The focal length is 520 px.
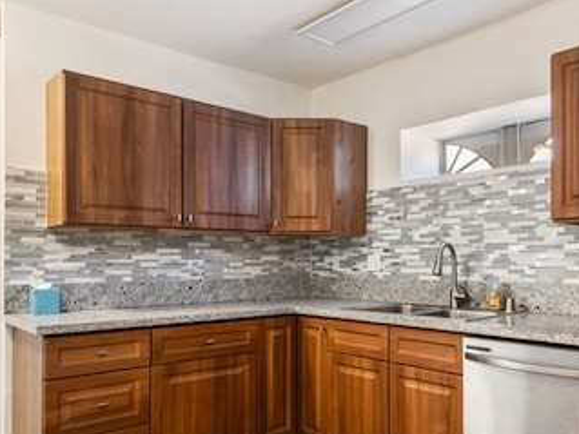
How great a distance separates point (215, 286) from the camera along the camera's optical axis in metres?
3.55

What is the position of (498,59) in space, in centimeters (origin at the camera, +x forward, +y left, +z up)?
(290, -118, 87)

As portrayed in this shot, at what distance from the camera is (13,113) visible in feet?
9.82

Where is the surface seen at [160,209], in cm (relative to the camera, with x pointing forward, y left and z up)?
(301, 69, 2)

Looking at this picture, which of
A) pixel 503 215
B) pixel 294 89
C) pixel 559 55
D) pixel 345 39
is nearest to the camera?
pixel 559 55

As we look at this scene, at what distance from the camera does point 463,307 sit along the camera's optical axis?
9.22 feet

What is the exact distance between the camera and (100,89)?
9.52 feet

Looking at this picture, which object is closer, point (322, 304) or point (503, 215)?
point (503, 215)

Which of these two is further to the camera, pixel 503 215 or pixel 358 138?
pixel 358 138

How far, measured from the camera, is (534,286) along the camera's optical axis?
2523 mm

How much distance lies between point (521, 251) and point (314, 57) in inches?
73.5

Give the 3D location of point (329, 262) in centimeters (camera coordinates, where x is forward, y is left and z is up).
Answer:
(386, -32, -35)

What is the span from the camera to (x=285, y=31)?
3.21 meters

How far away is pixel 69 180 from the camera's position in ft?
9.07

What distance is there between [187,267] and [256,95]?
53.9 inches

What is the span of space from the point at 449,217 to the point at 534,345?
4.18 feet

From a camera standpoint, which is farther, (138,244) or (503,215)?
(138,244)

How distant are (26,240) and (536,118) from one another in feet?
9.12

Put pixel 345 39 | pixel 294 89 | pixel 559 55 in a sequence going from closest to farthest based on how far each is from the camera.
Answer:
pixel 559 55 → pixel 345 39 → pixel 294 89

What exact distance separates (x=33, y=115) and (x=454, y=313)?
98.7 inches

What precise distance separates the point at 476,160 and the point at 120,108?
6.51 ft

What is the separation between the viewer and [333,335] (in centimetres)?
285

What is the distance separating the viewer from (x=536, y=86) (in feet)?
8.86
